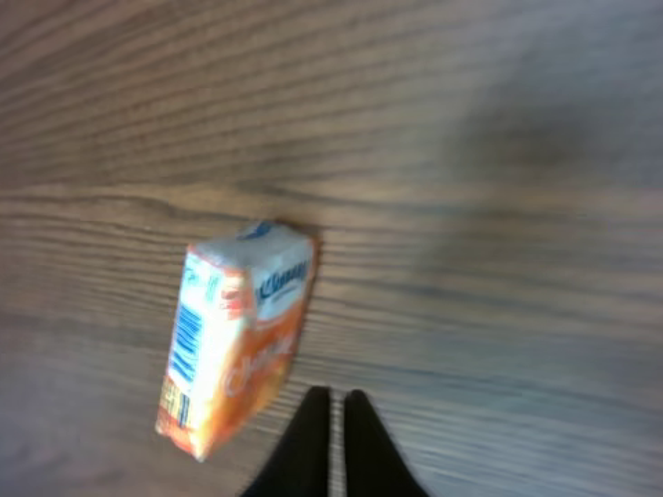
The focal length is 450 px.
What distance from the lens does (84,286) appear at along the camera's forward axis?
0.777 ft

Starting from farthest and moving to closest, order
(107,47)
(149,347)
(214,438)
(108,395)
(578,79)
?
(108,395) → (149,347) → (107,47) → (214,438) → (578,79)

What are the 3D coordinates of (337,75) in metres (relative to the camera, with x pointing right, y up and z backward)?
(0.002, 0.063, -0.162)

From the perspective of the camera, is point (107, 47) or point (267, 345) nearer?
point (267, 345)

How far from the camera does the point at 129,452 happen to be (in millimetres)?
253

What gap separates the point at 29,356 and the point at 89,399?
4.9cm

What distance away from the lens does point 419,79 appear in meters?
0.152

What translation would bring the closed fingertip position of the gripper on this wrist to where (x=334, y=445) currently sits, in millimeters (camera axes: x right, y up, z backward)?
(0, -52, -102)

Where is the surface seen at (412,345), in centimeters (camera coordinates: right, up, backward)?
(3.1, -3.8, -17.3)

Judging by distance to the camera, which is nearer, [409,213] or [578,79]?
[578,79]

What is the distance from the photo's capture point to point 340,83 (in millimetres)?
162

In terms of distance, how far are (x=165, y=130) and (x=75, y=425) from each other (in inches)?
7.44

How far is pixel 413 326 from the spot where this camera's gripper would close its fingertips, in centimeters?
8.2

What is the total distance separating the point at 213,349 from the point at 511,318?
0.334 feet

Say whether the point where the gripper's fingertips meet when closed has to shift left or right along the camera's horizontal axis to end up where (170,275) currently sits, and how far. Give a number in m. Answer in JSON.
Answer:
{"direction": "left", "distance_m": 0.078}

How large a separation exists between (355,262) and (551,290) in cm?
7.0

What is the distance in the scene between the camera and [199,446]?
15.5cm

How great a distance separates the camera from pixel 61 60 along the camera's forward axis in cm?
21.2

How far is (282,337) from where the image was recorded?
0.176 metres

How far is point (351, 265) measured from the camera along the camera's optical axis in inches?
6.92

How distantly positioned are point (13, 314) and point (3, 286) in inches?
0.67

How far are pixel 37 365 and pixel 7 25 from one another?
7.31 inches

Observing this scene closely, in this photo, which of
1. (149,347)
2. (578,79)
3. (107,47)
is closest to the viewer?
(578,79)

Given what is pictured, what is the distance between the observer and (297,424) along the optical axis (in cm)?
7.4

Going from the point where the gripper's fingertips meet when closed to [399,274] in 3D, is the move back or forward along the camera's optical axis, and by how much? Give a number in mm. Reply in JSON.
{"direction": "forward", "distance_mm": 74}

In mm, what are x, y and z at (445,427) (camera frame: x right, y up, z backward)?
(45, -70, -175)

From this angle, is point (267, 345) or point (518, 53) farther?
point (267, 345)
